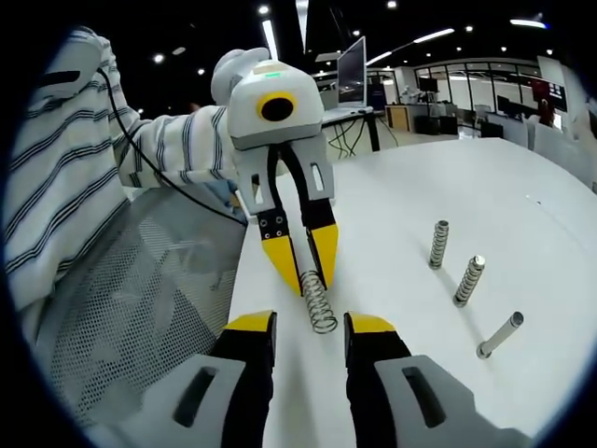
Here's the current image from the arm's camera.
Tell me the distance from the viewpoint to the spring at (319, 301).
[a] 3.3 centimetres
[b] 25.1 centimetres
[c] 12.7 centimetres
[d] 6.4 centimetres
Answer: c
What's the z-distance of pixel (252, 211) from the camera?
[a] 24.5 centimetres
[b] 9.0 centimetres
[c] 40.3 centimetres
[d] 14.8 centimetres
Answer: d
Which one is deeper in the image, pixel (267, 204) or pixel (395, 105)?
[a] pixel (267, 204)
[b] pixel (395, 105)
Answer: b
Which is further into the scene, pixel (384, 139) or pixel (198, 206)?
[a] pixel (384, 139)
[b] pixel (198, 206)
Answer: a
